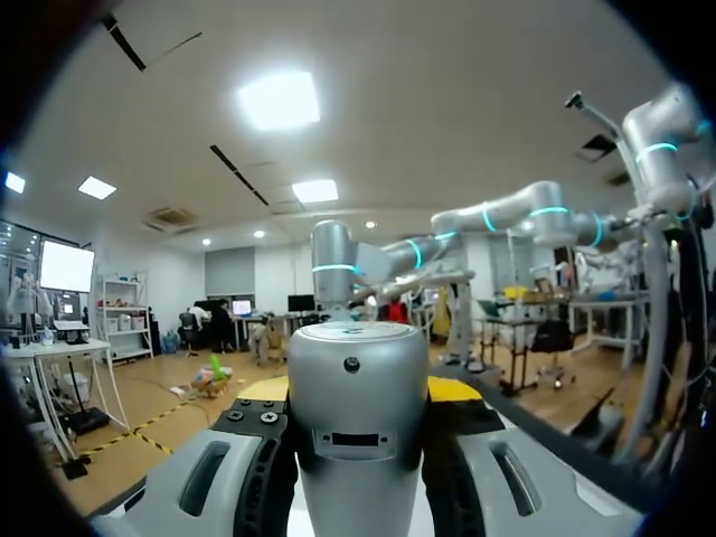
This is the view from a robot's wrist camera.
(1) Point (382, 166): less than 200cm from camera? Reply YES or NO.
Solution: NO
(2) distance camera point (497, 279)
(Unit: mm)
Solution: 4960mm
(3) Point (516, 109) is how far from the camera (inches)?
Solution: 58.1in
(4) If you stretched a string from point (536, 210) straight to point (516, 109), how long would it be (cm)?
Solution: 199.5cm
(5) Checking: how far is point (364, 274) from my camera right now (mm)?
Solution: 590mm
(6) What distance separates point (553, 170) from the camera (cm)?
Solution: 241.6cm
